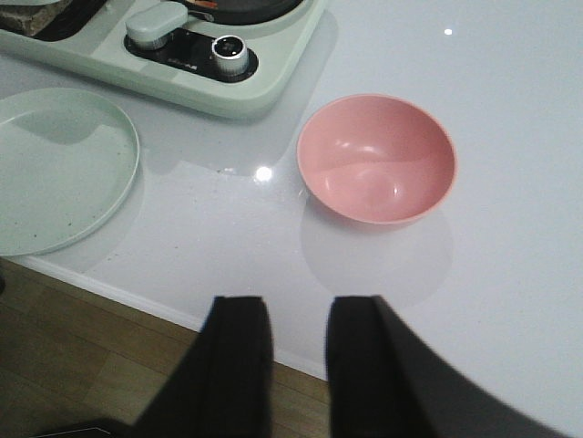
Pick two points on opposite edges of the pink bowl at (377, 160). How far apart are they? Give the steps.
Actual size ≈ 13.1 cm
Opposite edges: (300, 134), (450, 184)
Size in the image = sqrt((450 - 300)^2 + (184 - 134)^2) = 158 px
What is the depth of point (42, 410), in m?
1.05
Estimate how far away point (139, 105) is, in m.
0.48
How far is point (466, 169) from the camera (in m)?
0.45
